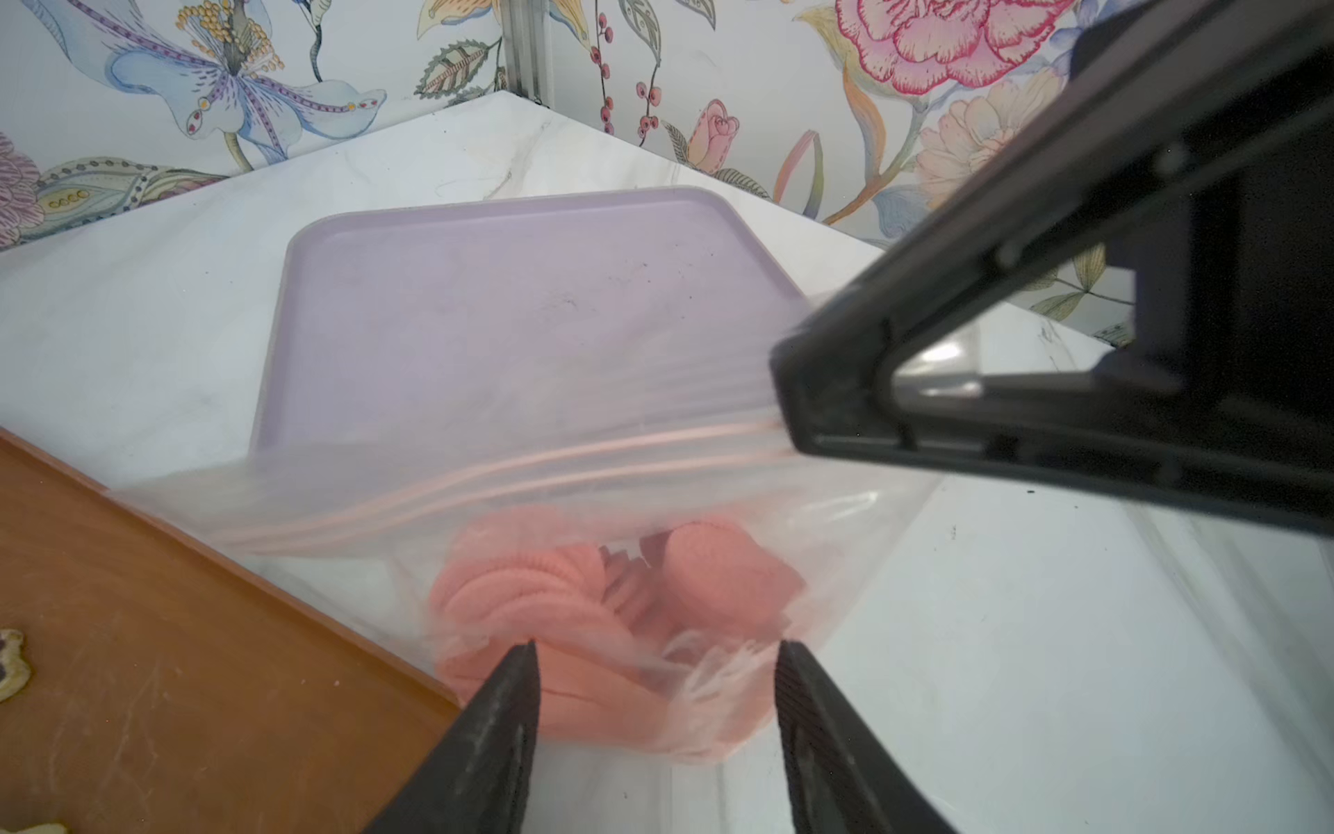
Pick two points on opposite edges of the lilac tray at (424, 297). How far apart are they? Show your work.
True size ≈ 31.4 cm
Edges: (271, 343), (749, 231)
Size in pixels = √((749 − 271)² + (343 − 231)²) = 491 px
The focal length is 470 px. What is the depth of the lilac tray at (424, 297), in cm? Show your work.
Depth = focal length × true size ÷ size in pixels = 470 × 31.4 ÷ 491 = 30.1 cm
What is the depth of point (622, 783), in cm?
15.4
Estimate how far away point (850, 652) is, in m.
0.188
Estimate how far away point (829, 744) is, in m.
0.069
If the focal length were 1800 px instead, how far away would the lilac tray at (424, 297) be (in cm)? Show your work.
Depth = focal length × true size ÷ size in pixels = 1800 × 31.4 ÷ 491 = 115.1 cm
